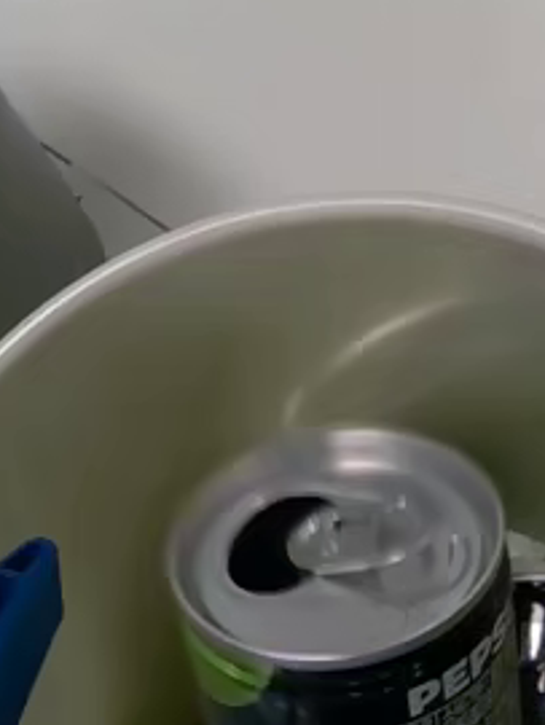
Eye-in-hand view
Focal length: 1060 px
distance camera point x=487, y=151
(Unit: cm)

about 47.4 centimetres

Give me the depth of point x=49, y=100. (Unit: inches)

about 21.4 inches

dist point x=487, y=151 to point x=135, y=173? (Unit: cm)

about 17.0 centimetres

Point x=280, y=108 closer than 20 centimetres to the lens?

no

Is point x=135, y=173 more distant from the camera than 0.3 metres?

yes

